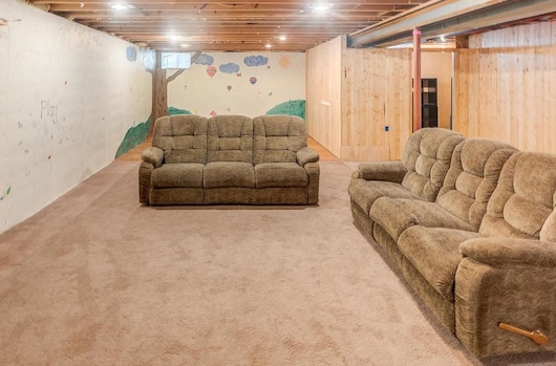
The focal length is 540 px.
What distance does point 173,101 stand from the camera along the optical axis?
13.3m

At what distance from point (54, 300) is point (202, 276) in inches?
37.4

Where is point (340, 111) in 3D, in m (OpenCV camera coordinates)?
(1.02, -1.17, 8.80)

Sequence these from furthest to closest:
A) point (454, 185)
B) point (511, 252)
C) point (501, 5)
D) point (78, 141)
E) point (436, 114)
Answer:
point (436, 114)
point (78, 141)
point (501, 5)
point (454, 185)
point (511, 252)

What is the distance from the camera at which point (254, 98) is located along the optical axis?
13.4 m

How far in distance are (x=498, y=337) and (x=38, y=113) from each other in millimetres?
4774

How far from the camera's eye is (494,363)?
2516mm

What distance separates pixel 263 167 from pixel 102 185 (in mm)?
2397

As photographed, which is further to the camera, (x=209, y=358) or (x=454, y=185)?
(x=454, y=185)

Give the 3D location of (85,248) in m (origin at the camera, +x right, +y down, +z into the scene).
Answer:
(-1.54, 0.52, 4.25)

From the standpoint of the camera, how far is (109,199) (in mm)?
5981

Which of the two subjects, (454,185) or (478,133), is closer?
(454,185)

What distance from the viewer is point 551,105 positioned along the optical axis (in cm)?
655

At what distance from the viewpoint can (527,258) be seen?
2407 millimetres

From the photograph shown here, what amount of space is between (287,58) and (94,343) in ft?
37.4

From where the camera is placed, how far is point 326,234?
4.66 metres

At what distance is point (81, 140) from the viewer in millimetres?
6983

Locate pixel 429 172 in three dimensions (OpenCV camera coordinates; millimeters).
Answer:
(1217, -85, 4319)

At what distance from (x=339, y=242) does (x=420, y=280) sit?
1348 mm

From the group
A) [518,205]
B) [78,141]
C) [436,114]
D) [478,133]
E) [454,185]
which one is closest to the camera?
[518,205]

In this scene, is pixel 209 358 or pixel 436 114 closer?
pixel 209 358

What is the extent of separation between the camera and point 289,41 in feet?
34.4

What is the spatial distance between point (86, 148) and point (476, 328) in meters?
6.03
